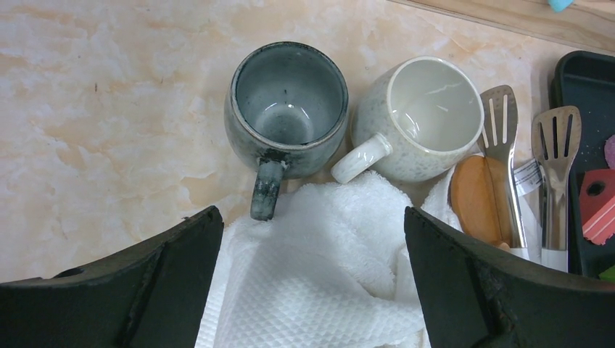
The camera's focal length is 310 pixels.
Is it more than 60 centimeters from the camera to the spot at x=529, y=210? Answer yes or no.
No
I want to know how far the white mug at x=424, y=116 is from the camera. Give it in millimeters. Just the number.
288
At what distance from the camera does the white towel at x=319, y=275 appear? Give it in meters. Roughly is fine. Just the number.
0.18
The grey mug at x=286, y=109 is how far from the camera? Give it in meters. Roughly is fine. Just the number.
0.29
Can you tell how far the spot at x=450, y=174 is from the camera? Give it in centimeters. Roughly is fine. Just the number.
27
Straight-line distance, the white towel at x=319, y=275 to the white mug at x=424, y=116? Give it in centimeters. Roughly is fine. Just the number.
18
